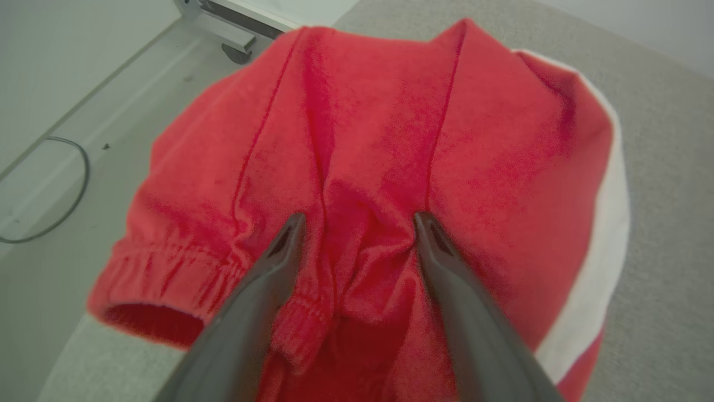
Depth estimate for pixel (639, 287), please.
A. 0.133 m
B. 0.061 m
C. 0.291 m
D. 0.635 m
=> A. 0.133 m
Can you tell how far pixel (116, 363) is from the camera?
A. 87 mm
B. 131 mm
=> B. 131 mm
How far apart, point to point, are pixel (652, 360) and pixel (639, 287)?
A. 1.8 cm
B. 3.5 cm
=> B. 3.5 cm
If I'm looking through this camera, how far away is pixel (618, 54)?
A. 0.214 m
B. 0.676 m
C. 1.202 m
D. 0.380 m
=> A. 0.214 m
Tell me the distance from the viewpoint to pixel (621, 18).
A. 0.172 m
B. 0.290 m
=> B. 0.290 m
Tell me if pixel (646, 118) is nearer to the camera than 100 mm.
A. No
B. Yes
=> A. No
